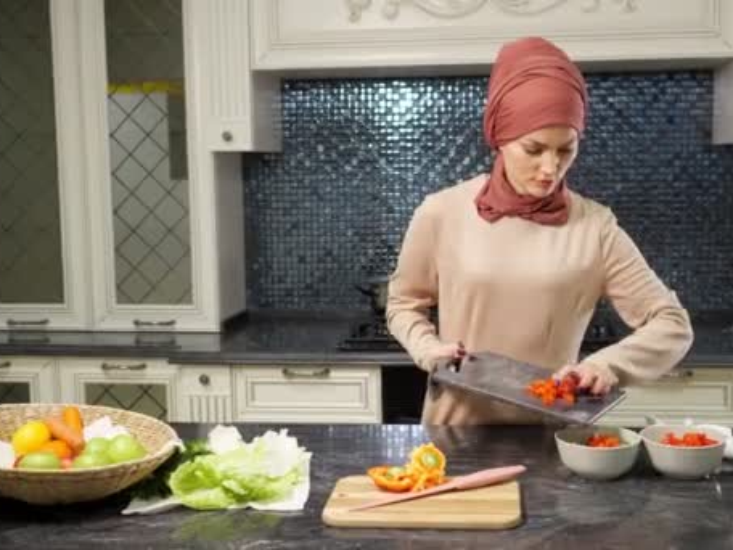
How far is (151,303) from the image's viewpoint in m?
3.14

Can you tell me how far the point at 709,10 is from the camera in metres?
2.79

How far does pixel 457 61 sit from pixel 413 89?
449mm

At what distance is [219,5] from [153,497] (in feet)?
6.49

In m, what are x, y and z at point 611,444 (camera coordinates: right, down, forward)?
(0.41, 0.28, 1.51)

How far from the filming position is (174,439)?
1514 mm

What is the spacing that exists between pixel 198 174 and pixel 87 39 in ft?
1.88

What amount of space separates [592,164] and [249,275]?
1.34 metres

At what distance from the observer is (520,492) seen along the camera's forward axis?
1416 mm

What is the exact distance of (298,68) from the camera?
9.80 feet

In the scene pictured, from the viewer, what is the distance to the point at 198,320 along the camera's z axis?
10.2 ft

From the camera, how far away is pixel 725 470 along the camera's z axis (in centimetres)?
151

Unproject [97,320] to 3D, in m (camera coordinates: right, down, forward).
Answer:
(-0.92, 0.16, 3.18)

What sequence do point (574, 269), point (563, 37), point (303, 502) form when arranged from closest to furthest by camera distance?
point (303, 502), point (574, 269), point (563, 37)

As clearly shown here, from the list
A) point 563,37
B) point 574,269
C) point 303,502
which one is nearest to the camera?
point 303,502

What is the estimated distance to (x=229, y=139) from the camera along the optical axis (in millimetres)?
3023

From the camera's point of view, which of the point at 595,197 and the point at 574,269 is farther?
the point at 595,197

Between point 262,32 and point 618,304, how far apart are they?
5.37ft

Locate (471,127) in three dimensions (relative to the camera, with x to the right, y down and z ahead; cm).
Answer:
(38, -54, 331)

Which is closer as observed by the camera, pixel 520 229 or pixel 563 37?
pixel 520 229

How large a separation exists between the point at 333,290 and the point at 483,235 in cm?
161

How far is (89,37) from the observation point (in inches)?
120

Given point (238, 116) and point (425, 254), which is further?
point (238, 116)
